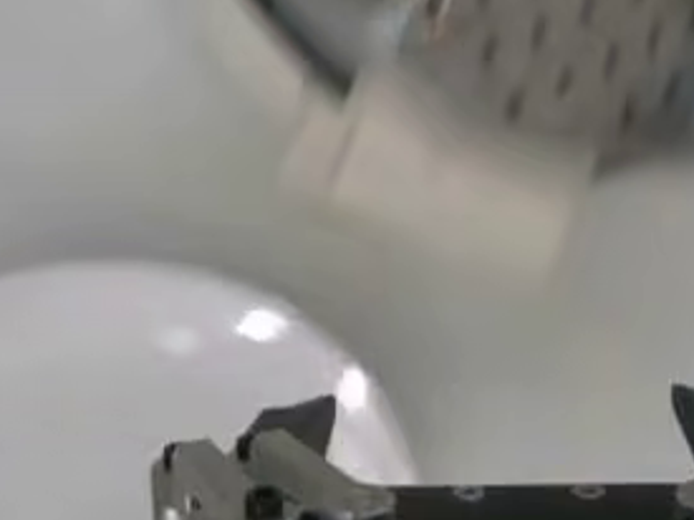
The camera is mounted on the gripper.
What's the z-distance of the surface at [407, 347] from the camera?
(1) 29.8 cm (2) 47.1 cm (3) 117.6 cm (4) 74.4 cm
2
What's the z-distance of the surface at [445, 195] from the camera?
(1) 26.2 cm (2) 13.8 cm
1
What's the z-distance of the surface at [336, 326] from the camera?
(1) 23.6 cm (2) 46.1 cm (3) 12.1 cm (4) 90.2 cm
2
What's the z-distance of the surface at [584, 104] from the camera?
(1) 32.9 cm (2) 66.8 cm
1
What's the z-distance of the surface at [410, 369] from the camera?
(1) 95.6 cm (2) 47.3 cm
2
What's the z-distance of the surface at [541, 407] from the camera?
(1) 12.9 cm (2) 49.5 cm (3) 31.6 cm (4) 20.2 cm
2
